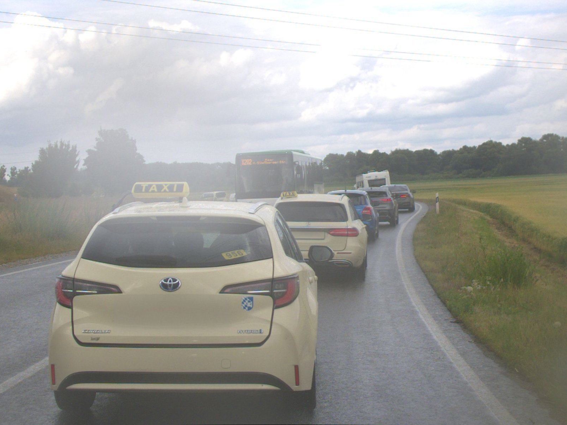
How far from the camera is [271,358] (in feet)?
23.4

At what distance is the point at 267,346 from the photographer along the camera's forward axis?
715cm

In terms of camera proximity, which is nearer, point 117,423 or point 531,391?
point 117,423

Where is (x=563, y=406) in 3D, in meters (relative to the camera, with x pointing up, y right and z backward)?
(-1.35, 1.97, -8.54)

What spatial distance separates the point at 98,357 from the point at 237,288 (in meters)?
0.92

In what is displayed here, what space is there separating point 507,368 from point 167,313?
4173mm

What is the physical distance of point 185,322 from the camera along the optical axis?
7.24 metres

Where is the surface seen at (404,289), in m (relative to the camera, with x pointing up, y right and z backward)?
(-1.18, 1.86, -18.64)

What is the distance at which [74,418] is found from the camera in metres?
7.53

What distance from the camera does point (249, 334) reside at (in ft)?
23.5

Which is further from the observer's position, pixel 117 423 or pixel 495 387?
pixel 495 387

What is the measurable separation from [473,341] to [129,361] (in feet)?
19.5

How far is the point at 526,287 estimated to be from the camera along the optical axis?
1838 centimetres

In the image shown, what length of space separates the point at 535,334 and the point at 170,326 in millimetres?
5605

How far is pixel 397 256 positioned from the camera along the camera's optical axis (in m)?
27.2

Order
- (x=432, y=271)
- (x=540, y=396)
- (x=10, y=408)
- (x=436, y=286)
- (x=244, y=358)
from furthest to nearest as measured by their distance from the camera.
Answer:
(x=432, y=271) → (x=436, y=286) → (x=540, y=396) → (x=10, y=408) → (x=244, y=358)

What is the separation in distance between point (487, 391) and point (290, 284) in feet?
8.82

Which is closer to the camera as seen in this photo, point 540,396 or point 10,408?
point 10,408

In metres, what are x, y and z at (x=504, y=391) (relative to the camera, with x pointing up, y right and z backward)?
(-1.34, 1.67, -9.20)

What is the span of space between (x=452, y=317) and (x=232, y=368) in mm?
7839

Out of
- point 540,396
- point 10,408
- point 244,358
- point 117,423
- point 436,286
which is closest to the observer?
point 244,358

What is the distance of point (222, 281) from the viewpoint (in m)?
7.19

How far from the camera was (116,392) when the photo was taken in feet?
23.6
